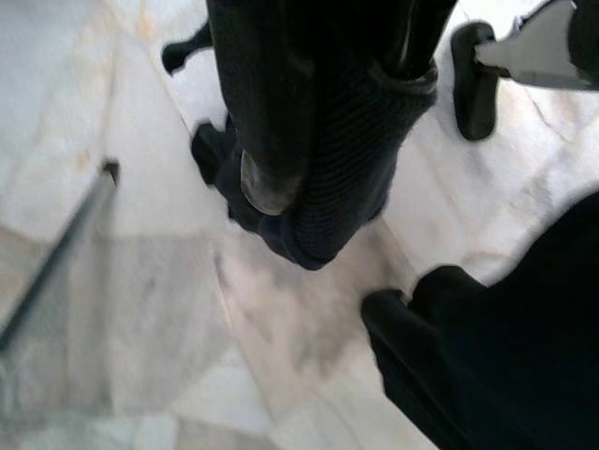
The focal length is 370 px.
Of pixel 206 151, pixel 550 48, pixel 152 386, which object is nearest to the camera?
pixel 550 48

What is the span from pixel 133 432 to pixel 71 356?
0.596 ft

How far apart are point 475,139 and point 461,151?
31 millimetres

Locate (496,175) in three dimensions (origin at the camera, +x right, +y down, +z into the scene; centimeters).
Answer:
(35.0, -9.6, 66.1)

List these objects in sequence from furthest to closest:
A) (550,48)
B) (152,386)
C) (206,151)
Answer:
(152,386)
(206,151)
(550,48)

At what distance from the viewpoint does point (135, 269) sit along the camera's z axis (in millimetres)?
644

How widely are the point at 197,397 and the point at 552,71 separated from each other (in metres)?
0.724

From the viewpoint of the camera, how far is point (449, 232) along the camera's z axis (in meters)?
0.665

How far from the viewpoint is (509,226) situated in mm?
673

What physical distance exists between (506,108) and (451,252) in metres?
0.269

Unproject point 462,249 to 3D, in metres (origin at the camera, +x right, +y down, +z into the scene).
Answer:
(0.294, 0.036, 0.671)

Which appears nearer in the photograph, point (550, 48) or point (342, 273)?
point (550, 48)

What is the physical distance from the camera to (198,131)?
1.889 ft

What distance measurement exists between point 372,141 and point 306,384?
2.302 feet

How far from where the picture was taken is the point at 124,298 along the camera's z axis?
650 mm

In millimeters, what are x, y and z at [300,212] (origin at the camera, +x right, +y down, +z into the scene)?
(0, -4, 77)

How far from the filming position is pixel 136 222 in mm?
631

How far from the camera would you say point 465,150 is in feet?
2.132

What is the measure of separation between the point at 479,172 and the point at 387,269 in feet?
0.778

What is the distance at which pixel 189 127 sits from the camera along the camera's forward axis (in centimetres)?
61.6

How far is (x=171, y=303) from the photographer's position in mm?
657

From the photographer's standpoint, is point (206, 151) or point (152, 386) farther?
point (152, 386)
